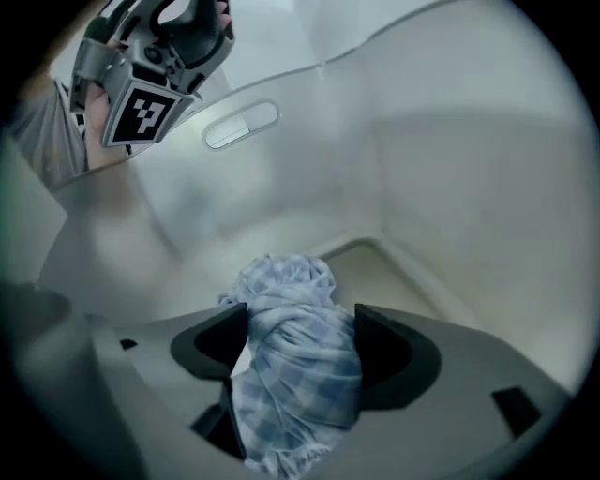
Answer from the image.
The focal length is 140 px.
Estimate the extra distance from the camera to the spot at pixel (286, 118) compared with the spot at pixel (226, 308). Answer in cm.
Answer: 18.3
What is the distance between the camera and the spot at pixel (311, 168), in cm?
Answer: 31.0
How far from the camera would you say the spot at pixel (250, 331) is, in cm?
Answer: 7.2
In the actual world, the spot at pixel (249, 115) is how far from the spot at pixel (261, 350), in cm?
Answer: 37.3
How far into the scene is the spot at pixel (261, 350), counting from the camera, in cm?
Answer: 6.8
